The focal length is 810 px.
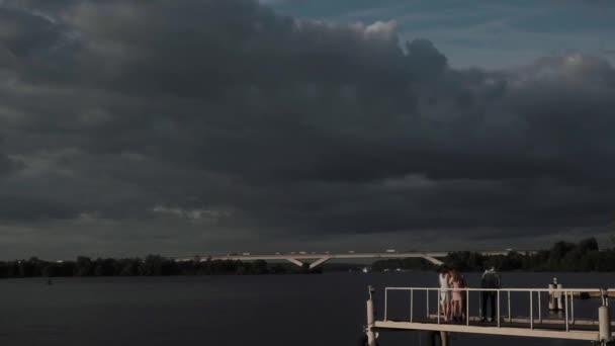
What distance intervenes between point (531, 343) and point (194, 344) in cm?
2281

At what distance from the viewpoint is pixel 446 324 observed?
29656 millimetres

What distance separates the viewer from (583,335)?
82.6 feet

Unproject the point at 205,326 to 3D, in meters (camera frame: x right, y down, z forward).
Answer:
(-8.93, 13.47, 70.94)

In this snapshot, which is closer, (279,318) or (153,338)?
(153,338)

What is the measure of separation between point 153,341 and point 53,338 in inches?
398

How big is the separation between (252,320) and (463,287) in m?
47.8

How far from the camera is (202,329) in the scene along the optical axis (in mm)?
67750

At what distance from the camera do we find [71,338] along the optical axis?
6369 centimetres

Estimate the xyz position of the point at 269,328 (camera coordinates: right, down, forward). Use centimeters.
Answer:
(-315, 1289, 6700)

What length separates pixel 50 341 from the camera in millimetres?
61812

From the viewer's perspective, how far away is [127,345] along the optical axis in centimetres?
5722

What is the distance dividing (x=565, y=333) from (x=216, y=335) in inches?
1598

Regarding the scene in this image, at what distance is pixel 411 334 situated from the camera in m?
55.6

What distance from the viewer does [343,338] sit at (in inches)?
2263

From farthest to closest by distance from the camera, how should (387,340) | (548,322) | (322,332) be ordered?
(322,332) → (387,340) → (548,322)

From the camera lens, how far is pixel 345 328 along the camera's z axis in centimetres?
6512

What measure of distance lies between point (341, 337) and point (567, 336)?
33.7m

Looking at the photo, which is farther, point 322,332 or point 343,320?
point 343,320

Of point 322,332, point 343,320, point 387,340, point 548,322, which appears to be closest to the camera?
point 548,322

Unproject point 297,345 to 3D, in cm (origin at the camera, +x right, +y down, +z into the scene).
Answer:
(-64, 1155, 5406)

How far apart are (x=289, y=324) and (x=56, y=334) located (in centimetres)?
1970
